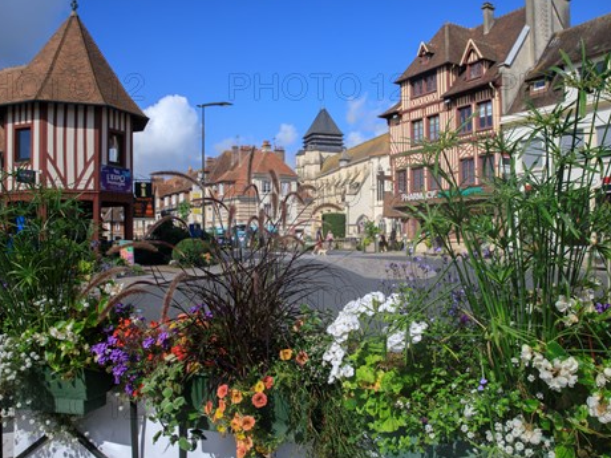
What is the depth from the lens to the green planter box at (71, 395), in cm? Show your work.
Edges: (40, 393), (112, 387)
Real size parallel to the image plane ≈ 32.9 cm
Size in the image = √((112 − 40)² + (393 − 387)²) = 72 px
Focal length ≈ 560 px
Distance from the camera = focal length × real size ÷ size in the image = 560 × 32.9 ÷ 72 = 255.9 cm
